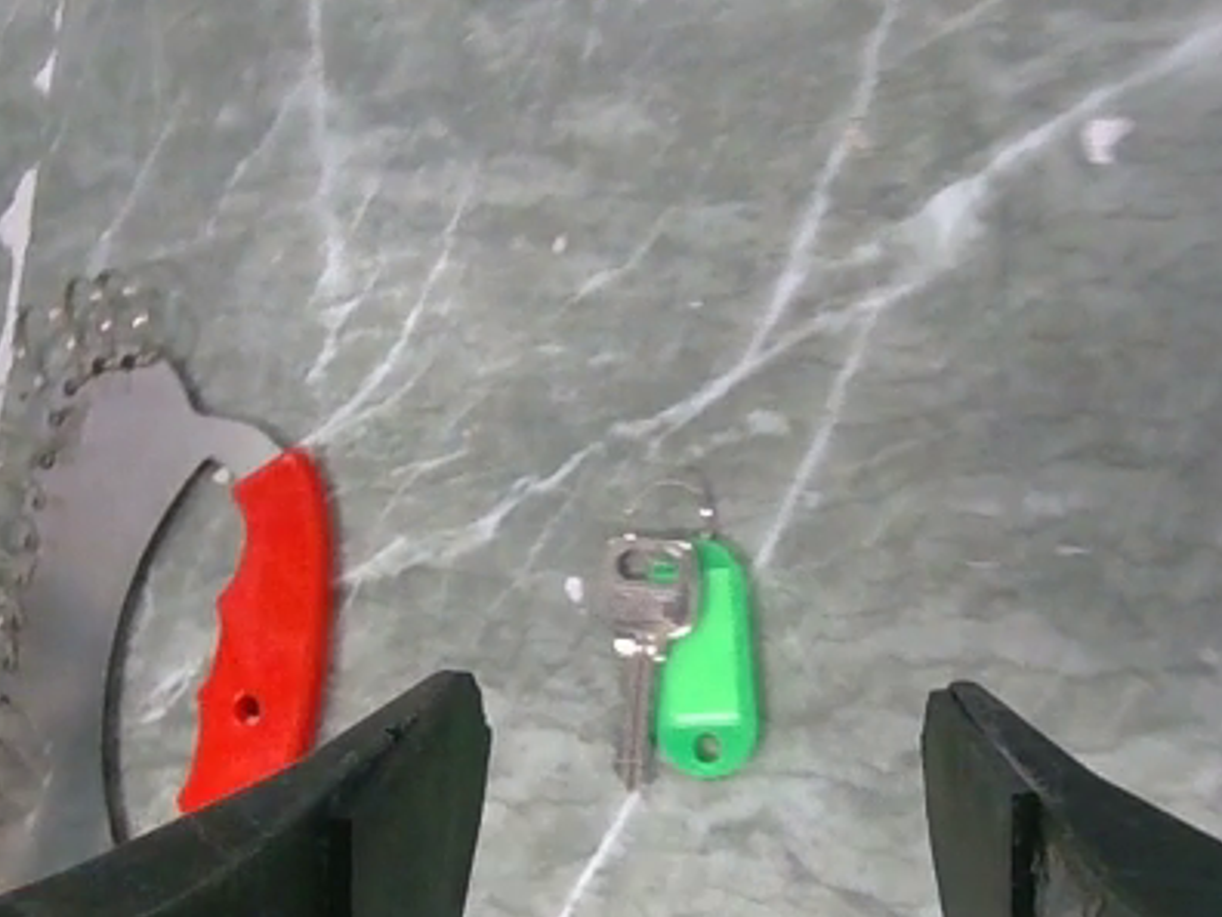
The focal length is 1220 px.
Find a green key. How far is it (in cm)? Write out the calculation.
Position in the image: (711, 717)
Edge pixels: (706, 535), (706, 776)
Span in pixels = 776 - 535 = 241 px
Actual span ~ 4.9 cm
Distance = focal length * actual span / span in pixels = 1220 * 4.9 / 241 = 24.8 cm
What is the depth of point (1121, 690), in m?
0.231
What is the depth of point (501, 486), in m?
0.265
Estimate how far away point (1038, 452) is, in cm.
23.7
